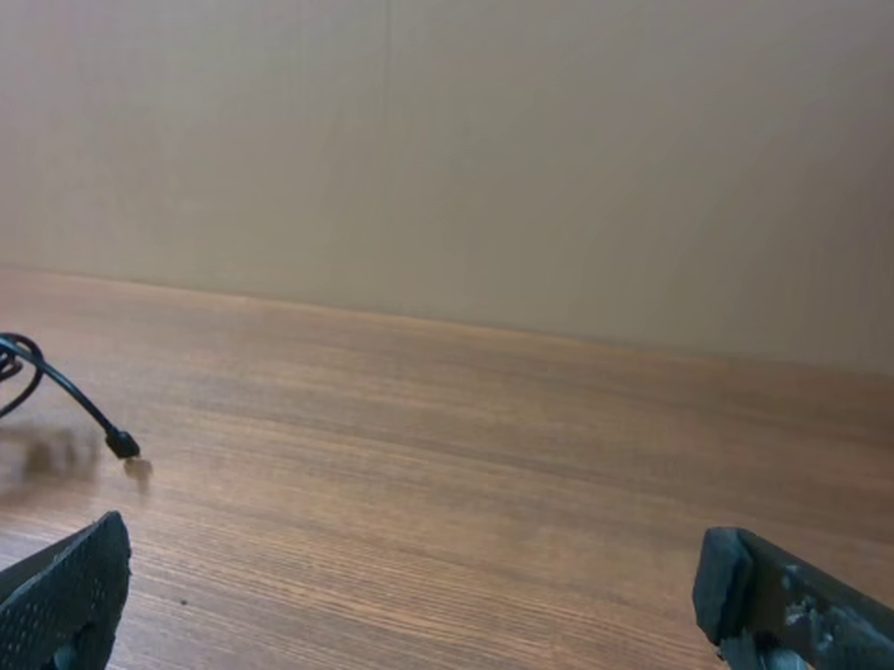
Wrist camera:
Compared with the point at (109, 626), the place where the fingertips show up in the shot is higher.
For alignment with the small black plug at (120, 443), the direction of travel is left.
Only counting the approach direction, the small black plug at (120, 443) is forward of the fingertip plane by 11 inches.
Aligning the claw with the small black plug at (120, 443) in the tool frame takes 8 inches left and 7 inches down.
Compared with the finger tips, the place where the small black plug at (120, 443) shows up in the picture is higher.
